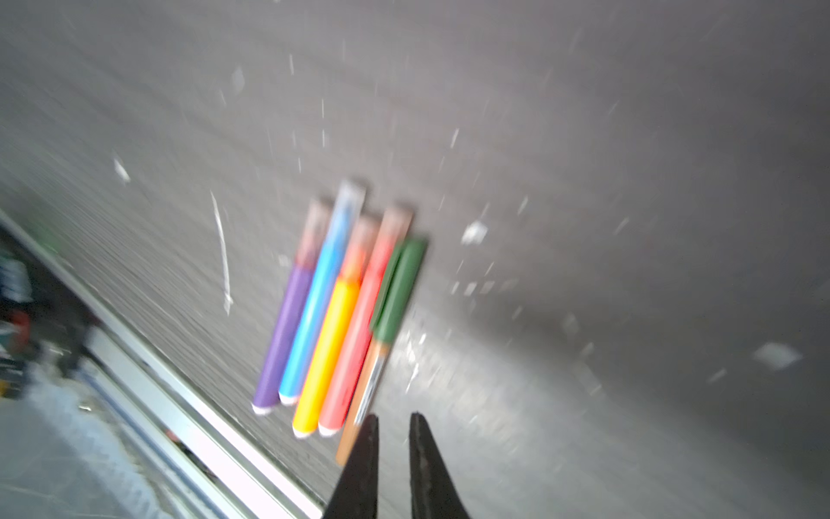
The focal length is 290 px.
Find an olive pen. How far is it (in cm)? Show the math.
Pixel: (407, 256)
Endpoints: (338, 463), (412, 238)
Apparent span = sqrt((412 - 338)**2 + (463 - 238)**2) = 237 px
Physical span ~ 13.7 cm
Depth = focal length * physical span / apparent span = 290 * 13.7 / 237 = 16.8 cm
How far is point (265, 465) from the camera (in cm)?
20.5
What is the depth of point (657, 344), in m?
0.136
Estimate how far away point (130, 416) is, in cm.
24.2
